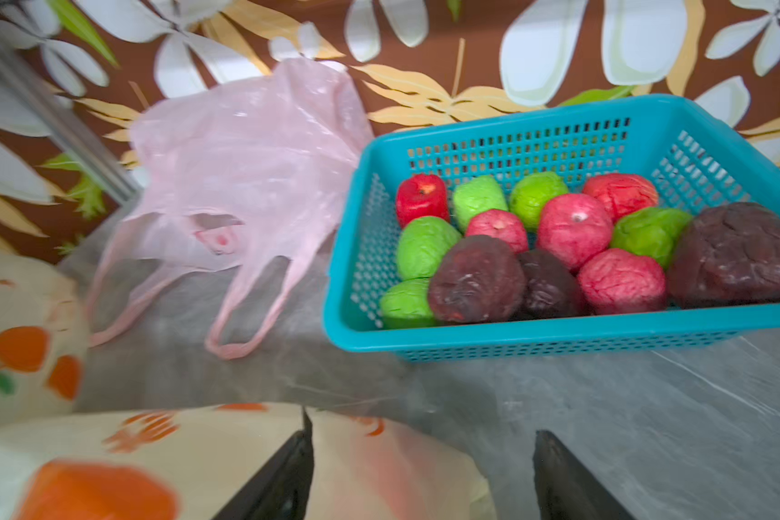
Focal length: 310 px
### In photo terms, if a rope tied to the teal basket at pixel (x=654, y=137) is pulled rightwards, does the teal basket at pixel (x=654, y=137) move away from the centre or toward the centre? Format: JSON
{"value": "away from the centre"}

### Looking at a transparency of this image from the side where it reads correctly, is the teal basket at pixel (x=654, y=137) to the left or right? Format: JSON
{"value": "right"}

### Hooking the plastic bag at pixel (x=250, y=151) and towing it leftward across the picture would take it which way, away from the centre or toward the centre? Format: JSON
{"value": "away from the centre"}

